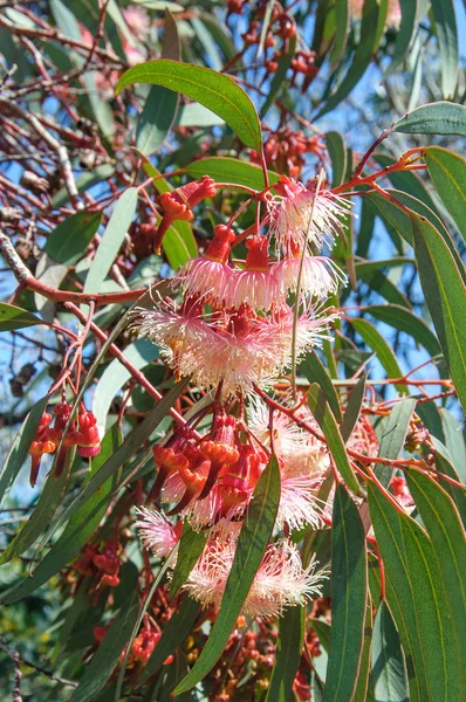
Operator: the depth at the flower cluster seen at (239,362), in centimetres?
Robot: The camera sees the flower cluster seen at (239,362) at a depth of 47.4 cm.
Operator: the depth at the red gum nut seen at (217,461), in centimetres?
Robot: The camera sees the red gum nut seen at (217,461) at a depth of 45.2 cm.
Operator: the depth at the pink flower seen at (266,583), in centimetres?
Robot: The camera sees the pink flower seen at (266,583) at a depth of 51.8 cm.
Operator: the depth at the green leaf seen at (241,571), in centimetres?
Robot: The camera sees the green leaf seen at (241,571) at a depth of 47.5 cm.
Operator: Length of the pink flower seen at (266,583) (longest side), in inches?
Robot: From one end to the other, the pink flower seen at (266,583) is roughly 2.1 in.
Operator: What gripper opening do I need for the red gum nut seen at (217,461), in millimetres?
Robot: For the red gum nut seen at (217,461), the width is 13 mm.
